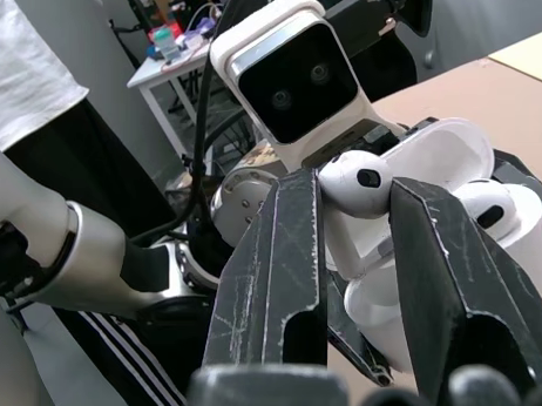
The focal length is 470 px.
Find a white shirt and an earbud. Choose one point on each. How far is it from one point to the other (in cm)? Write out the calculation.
White shirt: at (13, 86), depth ≈ 81.7 cm
Earbud: at (487, 202), depth ≈ 10.6 cm
Difference in the image plane ≈ 60.4 cm
Depth difference = 81.7 − 10.6 = 71.1 cm
Distance = √(difference in the image plane² + depth difference²) = √(60.4² + 71.1²) = 93.3 cm
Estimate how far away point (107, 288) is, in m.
0.32
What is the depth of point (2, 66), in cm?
80.2
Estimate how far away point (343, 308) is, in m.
0.14
